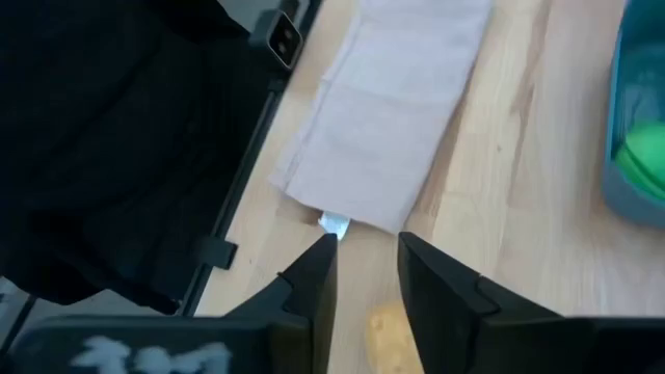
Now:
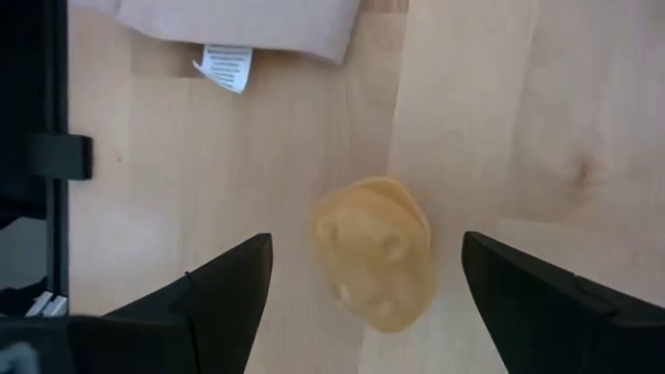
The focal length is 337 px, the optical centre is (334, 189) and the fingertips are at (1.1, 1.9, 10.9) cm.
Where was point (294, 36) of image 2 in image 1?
[375, 219]
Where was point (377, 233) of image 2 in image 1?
[405, 332]
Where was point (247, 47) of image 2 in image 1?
[348, 217]
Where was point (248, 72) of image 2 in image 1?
[346, 230]
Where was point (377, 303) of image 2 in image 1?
[399, 371]
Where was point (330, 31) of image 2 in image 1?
[393, 219]
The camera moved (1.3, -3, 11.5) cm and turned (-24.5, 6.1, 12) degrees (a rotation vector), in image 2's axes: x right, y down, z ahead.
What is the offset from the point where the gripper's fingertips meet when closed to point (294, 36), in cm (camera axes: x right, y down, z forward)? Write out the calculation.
In image 1: (375, 219)
Lens distortion: small
Without the rotation = (375, 219) rotated by (24.5, -6.1, -12) degrees = (330, 65)
Shift in x = 330 - 294 = 36 px
Pixels from centre = 330 - 334 = -4 px
Depth = (focal length · move right - pixels from centre · move ahead) / shift = (337 · 1.3 - (-4) · 11.5) / 36 = (438.1 - (-46)) / 36 = 484.1 / 36 = 13.4 cm
Right of the camera = (x - centre x) · depth / focal length = (294 - 334) · 13.4 / 337 = -1.6 cm
Down from the camera = (y - centre y) · depth / focal length = (36 - 189) · 13.4 / 337 = -6.1 cm
Offset = (right, down, depth) - fingertips = (-1.6, -6.1, 13.4) - (1.1, 1.9, 10.9) = (-2.7, -8.0, 2.5) cm
Would closing now pinch that exact spot? no
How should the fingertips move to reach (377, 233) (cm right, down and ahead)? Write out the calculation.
In image 1: (405, 332)
Lens distortion: small
Without the rotation = (405, 332) rotated by (24.5, -6.1, -12) degrees = (375, 168)
Shift in y = 168 - 233 = -65 px
Pixels from centre = 168 - 189 = -21 px
Depth = (focal length · move down - pixels from centre · move ahead) / shift = (337 · (-3) - (-21) · 11.5) / (-65) = (-1011 - (-241.5)) / (-65) = -769.5 / (-65) = 11.8 cm
Right of the camera = (x - centre x) · depth / focal length = (377 - 334) · 11.8 / 337 = 1.5 cm
Down from the camera = (y - centre y) · depth / focal length = (233 - 189) · 11.8 / 337 = 1.5 cm
Offset = (right, down, depth) - fingertips = (1.5, 1.5, 11.8) - (1.1, 1.9, 10.9) = (0.4, -0.4, 0.9) cm
Would closing now pinch that exact spot? maybe
